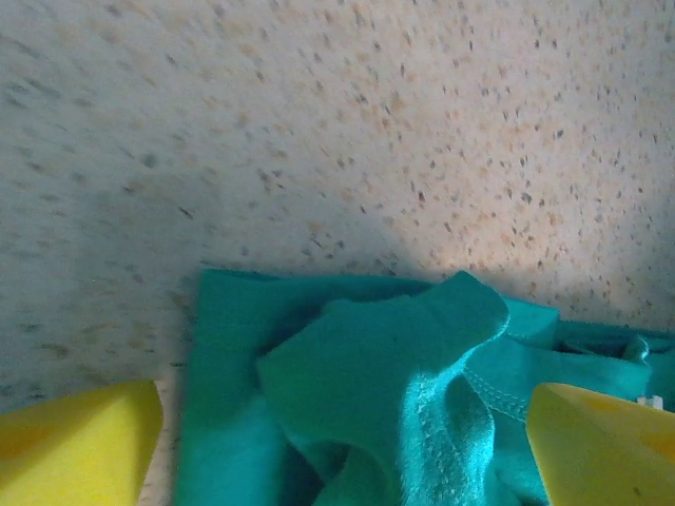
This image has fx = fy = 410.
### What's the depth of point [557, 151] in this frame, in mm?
Maybe 149 millimetres.

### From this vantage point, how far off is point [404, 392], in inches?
Its depth is about 3.3 inches.

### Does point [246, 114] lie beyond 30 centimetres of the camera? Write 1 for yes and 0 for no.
0

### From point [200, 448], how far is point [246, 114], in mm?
Looks like 85 millimetres.

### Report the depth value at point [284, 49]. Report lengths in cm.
Approximately 10.7 centimetres.

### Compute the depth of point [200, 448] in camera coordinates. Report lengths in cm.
Depth: 10.1 centimetres.

